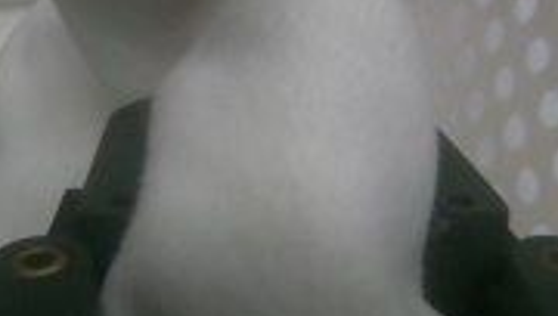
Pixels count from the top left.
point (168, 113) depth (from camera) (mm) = 83
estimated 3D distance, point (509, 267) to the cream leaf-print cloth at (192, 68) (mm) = Not in frame.
